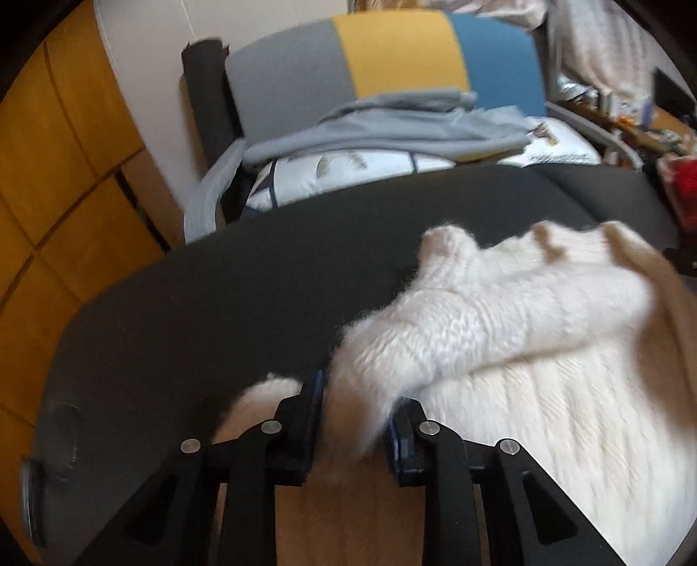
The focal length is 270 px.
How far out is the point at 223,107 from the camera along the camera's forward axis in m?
0.67

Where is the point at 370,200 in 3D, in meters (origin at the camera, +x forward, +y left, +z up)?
(0.270, -0.026, 0.111)

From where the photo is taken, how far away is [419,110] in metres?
0.58

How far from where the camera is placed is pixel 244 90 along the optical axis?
605 millimetres

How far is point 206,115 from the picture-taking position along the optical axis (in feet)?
2.23

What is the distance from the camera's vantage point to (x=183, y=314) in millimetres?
230

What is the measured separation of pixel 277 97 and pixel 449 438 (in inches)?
36.13

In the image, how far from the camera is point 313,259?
0.760 feet

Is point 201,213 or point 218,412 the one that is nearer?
point 218,412

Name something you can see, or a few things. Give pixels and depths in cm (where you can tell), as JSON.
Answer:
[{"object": "fluffy white knitted sweater", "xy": [545, 348]}, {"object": "dark tabletop", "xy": [196, 314], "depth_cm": 22.5}]

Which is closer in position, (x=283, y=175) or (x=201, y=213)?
(x=201, y=213)

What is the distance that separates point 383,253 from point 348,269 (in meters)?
0.03

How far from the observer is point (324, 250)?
9.25 inches

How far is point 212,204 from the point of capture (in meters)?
0.47

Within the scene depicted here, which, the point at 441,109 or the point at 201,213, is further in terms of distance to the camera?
the point at 441,109

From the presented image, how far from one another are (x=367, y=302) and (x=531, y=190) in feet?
0.80

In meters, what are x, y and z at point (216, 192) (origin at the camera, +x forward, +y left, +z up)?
(0.488, 0.277, 0.239)

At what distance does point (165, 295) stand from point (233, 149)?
24.30 inches
